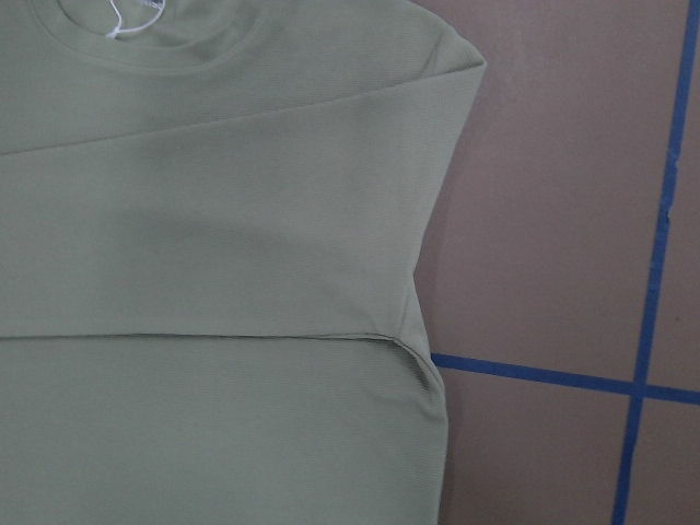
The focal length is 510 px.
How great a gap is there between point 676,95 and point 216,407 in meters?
0.423

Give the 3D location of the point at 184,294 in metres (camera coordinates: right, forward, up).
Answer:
(-0.127, 0.385, -0.026)

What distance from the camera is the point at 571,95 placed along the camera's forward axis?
386 millimetres

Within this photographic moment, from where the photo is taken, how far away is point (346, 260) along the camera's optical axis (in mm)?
382

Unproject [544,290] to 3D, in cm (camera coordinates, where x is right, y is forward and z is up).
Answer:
(14.6, 38.3, -2.2)

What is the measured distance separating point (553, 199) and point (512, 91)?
8.9 centimetres

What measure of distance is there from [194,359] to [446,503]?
0.721 ft

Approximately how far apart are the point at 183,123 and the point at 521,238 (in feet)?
0.901

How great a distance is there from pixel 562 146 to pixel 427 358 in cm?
19.1

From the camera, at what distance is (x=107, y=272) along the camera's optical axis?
1.270 ft

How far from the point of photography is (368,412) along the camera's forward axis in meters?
0.381

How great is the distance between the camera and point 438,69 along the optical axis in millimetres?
388

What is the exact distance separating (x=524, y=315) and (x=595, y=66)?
7.81 inches

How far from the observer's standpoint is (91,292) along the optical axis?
15.22 inches

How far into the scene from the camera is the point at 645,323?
0.380 meters

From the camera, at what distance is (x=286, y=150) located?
0.389 meters

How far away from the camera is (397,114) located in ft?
1.276

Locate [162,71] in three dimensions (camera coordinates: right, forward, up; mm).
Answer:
(-147, 393, 147)
